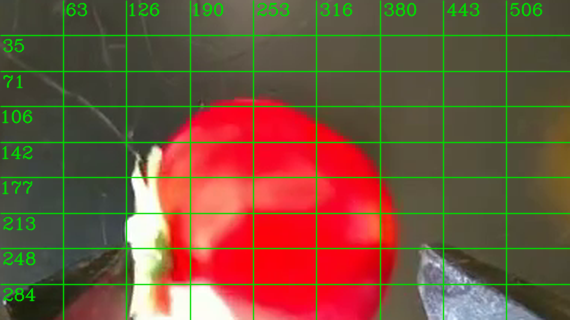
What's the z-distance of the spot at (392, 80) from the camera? 0.163 metres
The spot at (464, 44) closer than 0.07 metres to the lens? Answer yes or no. no
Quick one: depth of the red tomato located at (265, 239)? 0.105 metres
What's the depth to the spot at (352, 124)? 0.164 metres
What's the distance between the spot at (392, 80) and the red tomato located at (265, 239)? 0.081 metres
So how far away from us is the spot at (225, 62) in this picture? 0.155 metres
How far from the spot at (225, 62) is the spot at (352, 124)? 0.046 metres
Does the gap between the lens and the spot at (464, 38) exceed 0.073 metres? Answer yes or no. yes
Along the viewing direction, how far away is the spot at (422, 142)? 0.168 metres
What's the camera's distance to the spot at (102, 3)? 0.148 metres
